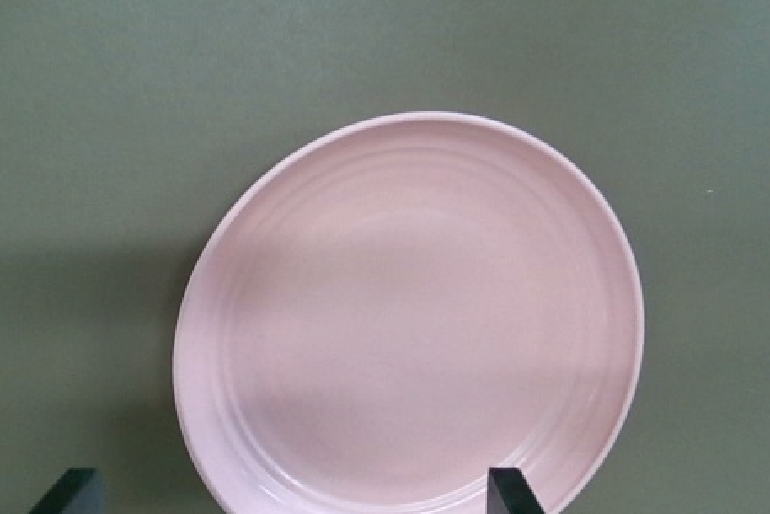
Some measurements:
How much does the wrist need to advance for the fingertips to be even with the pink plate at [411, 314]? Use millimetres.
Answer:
121 millimeters.
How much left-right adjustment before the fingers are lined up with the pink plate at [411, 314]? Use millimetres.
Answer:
42 millimeters to the right.
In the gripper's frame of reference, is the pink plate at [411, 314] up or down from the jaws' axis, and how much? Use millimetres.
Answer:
18 millimeters up.
